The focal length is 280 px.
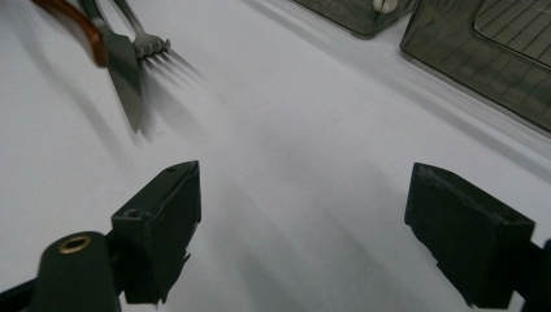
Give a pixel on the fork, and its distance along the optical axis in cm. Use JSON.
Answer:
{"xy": [139, 37], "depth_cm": 20.4}

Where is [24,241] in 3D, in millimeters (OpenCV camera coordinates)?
(-110, 37, 123)

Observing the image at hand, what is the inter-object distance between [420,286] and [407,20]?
7.68 inches

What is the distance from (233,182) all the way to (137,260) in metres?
0.078

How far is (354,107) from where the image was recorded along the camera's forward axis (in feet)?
0.547

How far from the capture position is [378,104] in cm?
16.8

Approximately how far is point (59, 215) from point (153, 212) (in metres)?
0.099

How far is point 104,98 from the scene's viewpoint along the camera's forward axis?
0.173 meters

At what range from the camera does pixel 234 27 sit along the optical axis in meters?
0.214

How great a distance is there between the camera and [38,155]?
0.149 meters

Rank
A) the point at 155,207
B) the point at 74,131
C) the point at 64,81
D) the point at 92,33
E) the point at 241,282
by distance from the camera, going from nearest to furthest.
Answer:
the point at 155,207
the point at 241,282
the point at 74,131
the point at 64,81
the point at 92,33

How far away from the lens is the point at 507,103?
158mm

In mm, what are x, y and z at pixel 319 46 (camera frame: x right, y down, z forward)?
(32, -79, 200)

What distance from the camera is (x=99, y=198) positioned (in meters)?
0.134

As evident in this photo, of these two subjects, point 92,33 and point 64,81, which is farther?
point 92,33

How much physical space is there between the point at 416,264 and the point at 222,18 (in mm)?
212

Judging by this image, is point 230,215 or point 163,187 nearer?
point 163,187

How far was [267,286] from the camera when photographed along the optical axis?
0.111 meters
